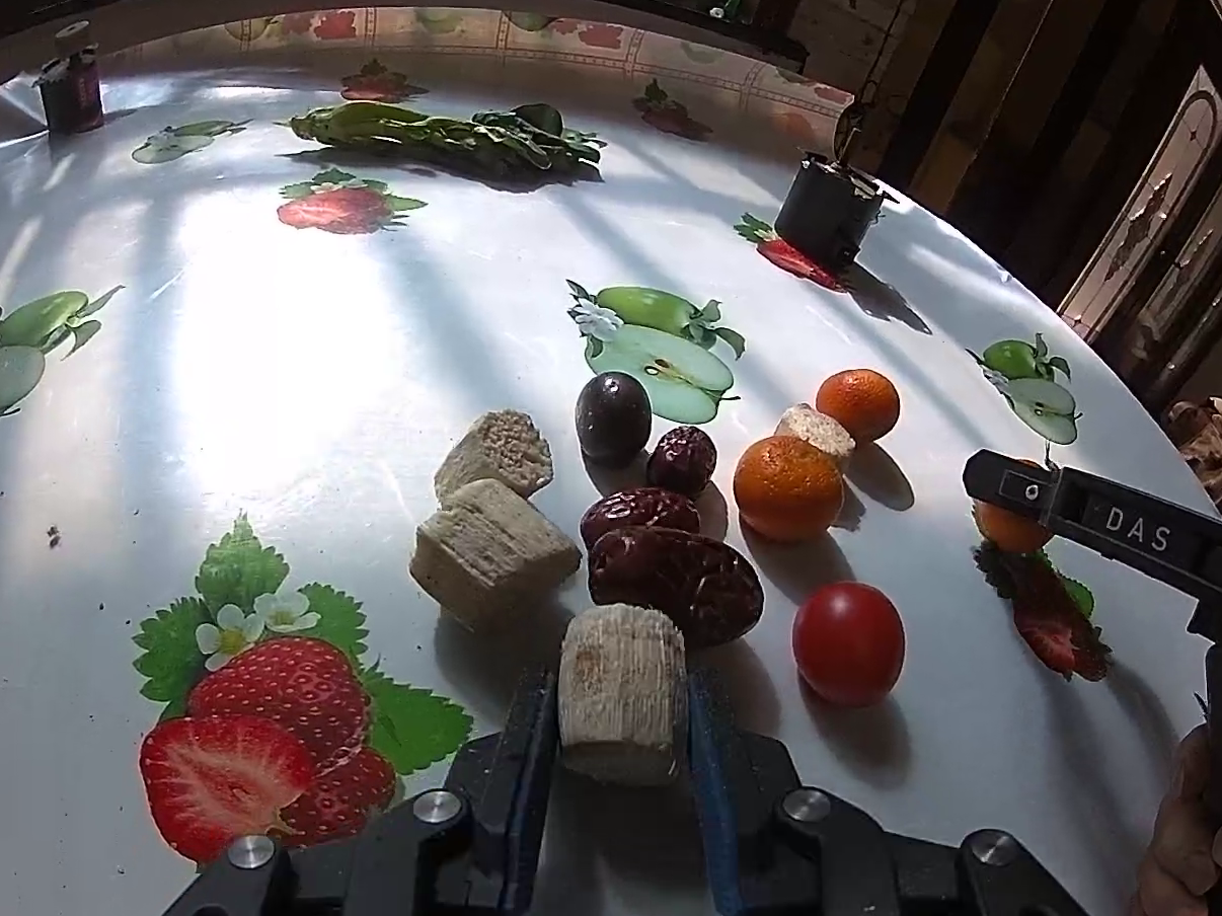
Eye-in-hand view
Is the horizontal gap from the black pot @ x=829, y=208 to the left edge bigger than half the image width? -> Yes.
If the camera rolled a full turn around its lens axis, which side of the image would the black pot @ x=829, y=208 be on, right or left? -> Right.
